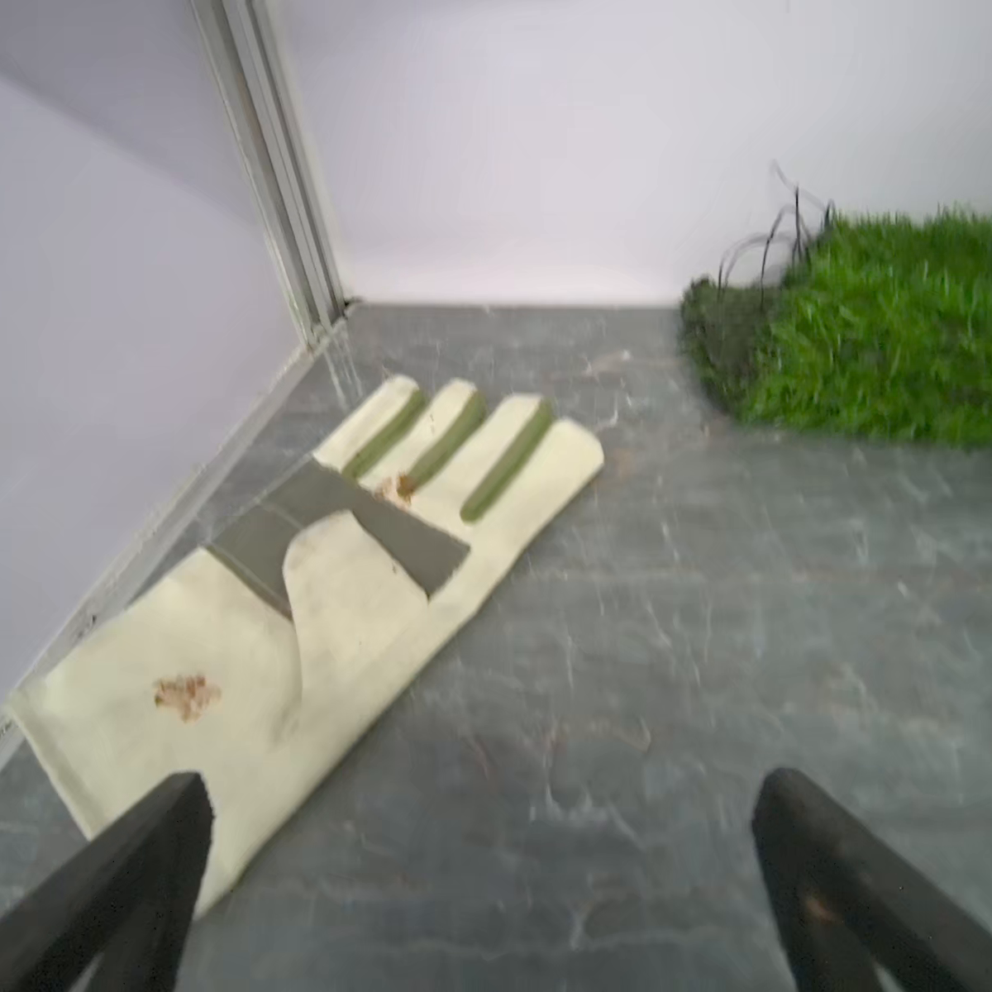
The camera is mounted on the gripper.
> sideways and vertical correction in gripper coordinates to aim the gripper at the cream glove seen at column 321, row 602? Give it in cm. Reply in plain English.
You'd move 6.3 centimeters left and 6.1 centimeters down.
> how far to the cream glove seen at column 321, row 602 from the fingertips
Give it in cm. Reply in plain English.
15.7 centimeters in a straight line.
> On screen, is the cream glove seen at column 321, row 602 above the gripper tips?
Yes.
